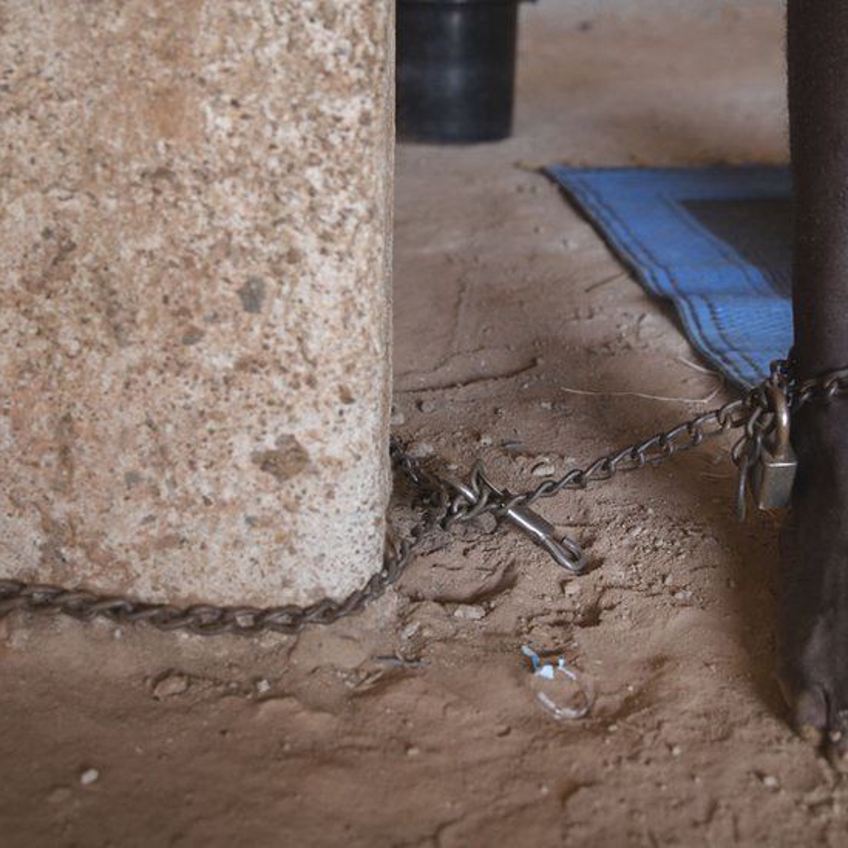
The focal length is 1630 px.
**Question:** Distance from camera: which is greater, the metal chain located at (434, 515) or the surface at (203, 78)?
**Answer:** the metal chain located at (434, 515)

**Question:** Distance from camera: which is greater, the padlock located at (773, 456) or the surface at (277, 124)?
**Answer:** the padlock located at (773, 456)

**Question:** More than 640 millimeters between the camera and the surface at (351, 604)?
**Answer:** yes

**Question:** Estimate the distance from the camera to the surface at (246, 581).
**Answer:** 800 millimeters

